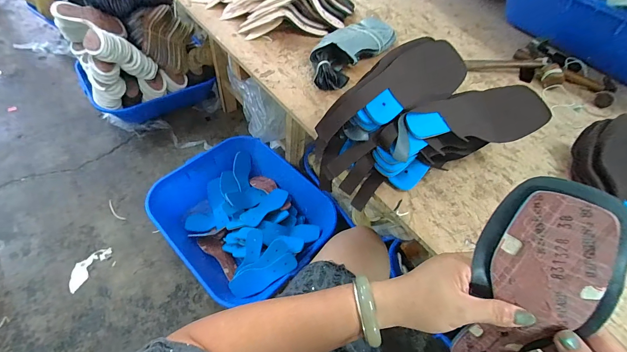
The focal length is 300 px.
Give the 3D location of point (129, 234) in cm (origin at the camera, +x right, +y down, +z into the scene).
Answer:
(-71.5, 22.9, 116.2)

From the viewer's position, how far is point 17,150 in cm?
133.3

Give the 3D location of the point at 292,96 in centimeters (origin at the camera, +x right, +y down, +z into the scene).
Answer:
(-4.6, -17.0, 64.5)

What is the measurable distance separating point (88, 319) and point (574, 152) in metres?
1.394

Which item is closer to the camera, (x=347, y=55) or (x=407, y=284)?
(x=407, y=284)

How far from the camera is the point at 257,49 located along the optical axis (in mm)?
738

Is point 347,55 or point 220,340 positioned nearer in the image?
point 220,340

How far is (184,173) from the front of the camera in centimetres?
117.6

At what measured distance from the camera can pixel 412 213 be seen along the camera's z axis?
500mm

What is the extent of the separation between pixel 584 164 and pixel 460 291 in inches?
18.22

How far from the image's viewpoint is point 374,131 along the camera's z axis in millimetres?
492

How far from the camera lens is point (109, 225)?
117.3 cm

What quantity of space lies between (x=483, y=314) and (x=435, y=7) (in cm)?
97.2

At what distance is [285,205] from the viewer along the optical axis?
46.54 inches

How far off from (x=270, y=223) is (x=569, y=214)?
0.915 metres

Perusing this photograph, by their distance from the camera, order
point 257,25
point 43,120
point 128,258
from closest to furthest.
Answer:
point 257,25 < point 128,258 < point 43,120

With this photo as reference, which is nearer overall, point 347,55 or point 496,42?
point 347,55

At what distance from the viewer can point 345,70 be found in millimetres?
731

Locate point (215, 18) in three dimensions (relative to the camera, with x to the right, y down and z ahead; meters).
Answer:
(-0.261, -0.417, 0.801)

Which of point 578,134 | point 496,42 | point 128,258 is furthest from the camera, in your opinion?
point 128,258

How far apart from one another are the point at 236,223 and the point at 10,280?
787 mm

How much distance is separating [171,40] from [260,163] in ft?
2.261

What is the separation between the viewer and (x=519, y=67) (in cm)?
77.5
